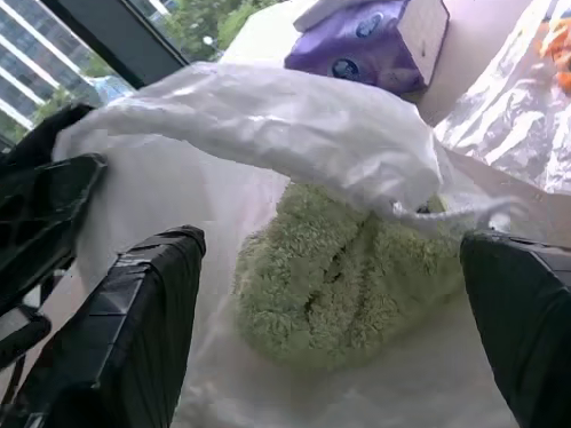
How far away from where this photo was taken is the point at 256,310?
20.6cm

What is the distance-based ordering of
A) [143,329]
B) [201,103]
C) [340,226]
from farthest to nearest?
[340,226] → [201,103] → [143,329]

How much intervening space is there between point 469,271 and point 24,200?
119mm

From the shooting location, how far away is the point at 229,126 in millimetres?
115

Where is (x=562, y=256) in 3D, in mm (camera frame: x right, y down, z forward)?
(44, 7, 72)

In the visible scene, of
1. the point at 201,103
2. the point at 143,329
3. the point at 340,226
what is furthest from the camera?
the point at 340,226

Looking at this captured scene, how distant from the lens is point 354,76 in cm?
36.6

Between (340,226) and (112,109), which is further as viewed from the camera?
(340,226)

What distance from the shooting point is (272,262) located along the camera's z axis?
0.20 metres

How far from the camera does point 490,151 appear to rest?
0.819 feet

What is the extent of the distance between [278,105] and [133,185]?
0.172ft

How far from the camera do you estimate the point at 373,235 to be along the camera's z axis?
19.8 centimetres

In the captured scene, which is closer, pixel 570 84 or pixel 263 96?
pixel 263 96

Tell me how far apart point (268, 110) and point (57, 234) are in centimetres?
7.1

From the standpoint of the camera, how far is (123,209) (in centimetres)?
13.7

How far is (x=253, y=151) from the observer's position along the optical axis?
112 millimetres

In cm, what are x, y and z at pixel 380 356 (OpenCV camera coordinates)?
(4.5, 6.7, 21.3)

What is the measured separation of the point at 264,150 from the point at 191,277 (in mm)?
37

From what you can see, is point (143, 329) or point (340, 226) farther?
point (340, 226)

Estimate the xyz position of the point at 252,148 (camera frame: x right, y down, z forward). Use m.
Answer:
(-0.008, -0.016, 0.112)

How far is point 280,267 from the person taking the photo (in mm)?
199

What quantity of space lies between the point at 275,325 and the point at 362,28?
0.24 metres

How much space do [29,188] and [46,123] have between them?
1.12 inches
